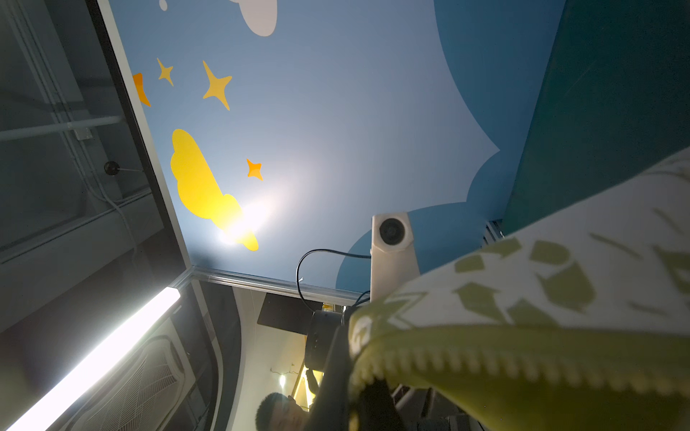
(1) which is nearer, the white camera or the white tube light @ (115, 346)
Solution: the white camera
